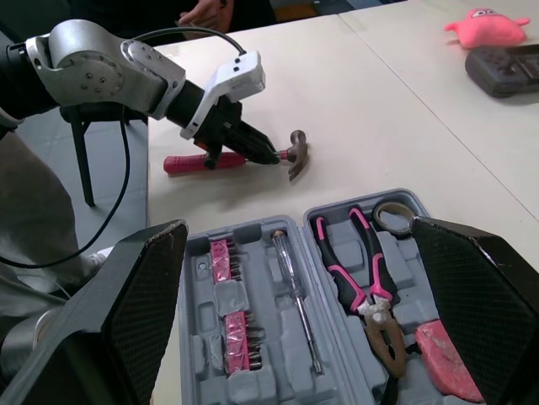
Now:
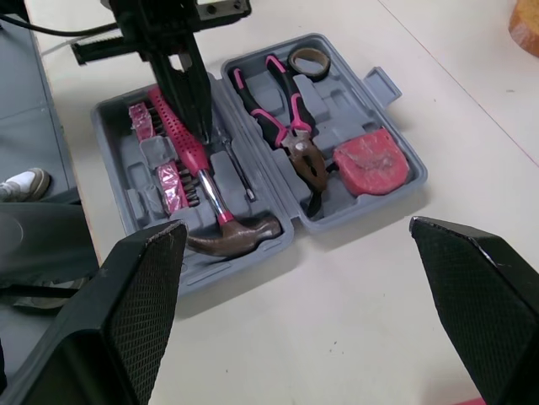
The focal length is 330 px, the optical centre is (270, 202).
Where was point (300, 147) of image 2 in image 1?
[378, 318]
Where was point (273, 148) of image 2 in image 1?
[347, 314]
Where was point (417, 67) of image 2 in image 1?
[519, 235]
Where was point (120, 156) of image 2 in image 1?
[193, 291]
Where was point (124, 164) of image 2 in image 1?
[195, 301]
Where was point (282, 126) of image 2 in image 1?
[360, 289]
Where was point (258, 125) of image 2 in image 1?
[334, 284]
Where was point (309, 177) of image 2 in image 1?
[385, 358]
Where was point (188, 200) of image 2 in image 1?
[250, 360]
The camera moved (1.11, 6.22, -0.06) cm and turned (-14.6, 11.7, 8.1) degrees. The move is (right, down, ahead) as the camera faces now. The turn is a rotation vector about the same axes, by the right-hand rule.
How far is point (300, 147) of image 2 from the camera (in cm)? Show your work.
Match in image 1: (378, 318)
Lens distortion: small
Corrected for the turn = (378, 318) rotated by (14.6, -11.7, -8.1) degrees = (312, 216)
Shift in y = 216 - 147 = 69 px
Pixels from centre = 216 - 202 = 14 px
Depth = (focal length * move down - pixels from centre * move ahead) / shift = (330 * 6.22 - 14 * (-0.06)) / 69 = (2052.6 - (-0.84)) / 69 = 2053.44 / 69 = 29.8 cm
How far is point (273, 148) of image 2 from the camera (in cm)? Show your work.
Match in image 1: (347, 314)
Lens distortion: small
Corrected for the turn = (347, 314) rotated by (14.6, -11.7, -8.1) degrees = (284, 218)
Shift in y = 218 - 148 = 70 px
Pixels from centre = 218 - 202 = 16 px
Depth = (focal length * move down - pixels from centre * move ahead) / shift = (330 * 6.22 - 16 * (-0.06)) / 70 = (2052.6 - (-0.96)) / 70 = 2053.56 / 70 = 29.3 cm
